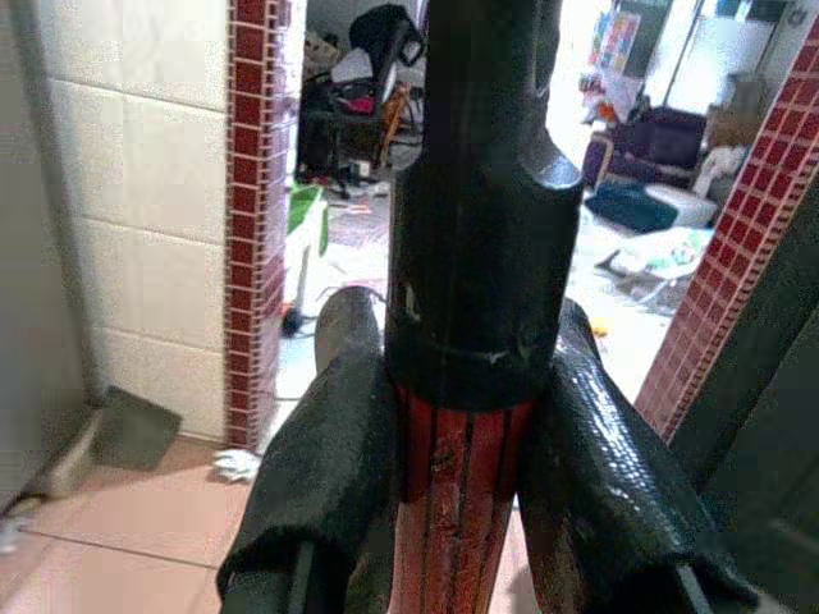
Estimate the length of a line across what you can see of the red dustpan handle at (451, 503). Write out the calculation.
Real span ≈ 1.7 cm
Edges: (405, 501), (511, 507)
Apparent span = √((511 − 405)² + (507 − 501)²) = 106 px
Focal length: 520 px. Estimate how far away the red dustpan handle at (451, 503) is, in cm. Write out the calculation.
Depth = focal length × real span ÷ apparent span = 520 × 1.7 ÷ 106 = 8.3 cm
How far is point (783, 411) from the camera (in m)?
0.954
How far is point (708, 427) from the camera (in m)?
1.033
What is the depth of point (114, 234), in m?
0.956
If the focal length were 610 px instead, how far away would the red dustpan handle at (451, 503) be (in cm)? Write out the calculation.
Depth = focal length × real span ÷ apparent span = 610 × 1.7 ÷ 106 = 9.8 cm
